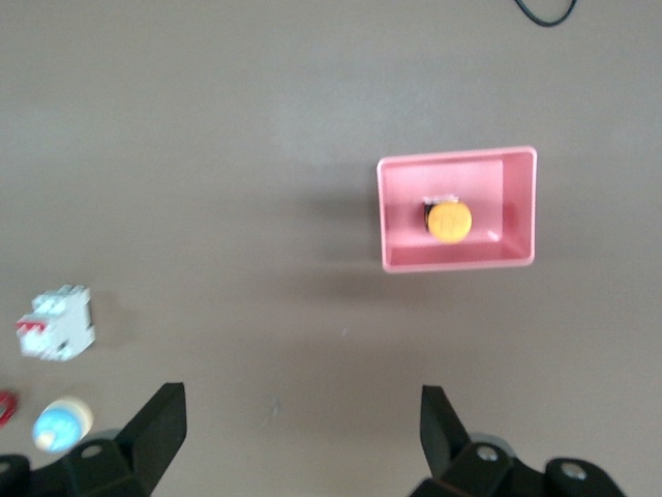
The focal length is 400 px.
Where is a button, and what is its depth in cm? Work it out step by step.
Pixel: (450, 222)
Edge pixels: (434, 205), (465, 236)
Size in the image = √((465 − 434)² + (236 − 205)²) = 44 px
Actual size ≈ 4.1 cm
Depth = focal length × actual size / size in the image = 400 × 4.1 / 44 = 37.3 cm
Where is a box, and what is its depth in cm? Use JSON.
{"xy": [517, 198], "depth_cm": 40.6}
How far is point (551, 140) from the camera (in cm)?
42.2
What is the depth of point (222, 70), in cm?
43.7
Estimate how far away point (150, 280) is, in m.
0.495
